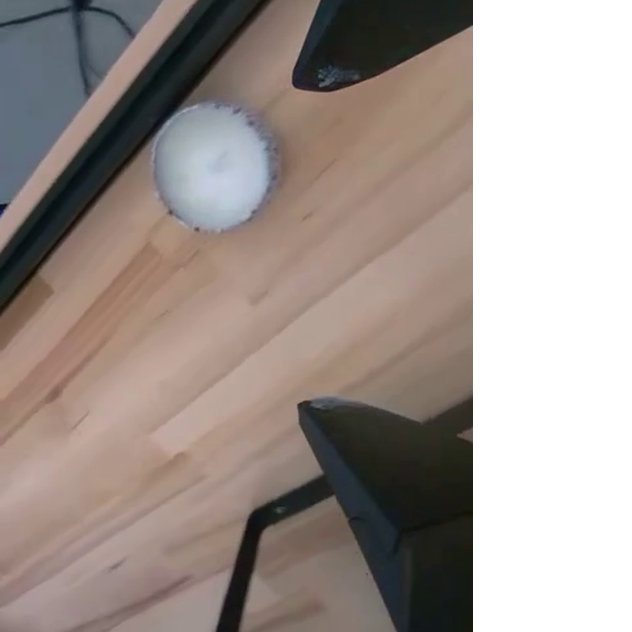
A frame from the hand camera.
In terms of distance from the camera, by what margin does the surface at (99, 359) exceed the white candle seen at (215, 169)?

9.5 centimetres

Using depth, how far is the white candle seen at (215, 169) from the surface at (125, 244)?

8.7 centimetres

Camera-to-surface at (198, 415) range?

29.3 centimetres

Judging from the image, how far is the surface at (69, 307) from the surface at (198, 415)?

11.3 centimetres

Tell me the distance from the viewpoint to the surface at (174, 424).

30.1 centimetres

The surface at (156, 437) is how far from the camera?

30.8 centimetres

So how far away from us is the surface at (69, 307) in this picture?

28.5 centimetres

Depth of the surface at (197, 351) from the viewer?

27.5 centimetres

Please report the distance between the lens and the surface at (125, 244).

25.9 centimetres

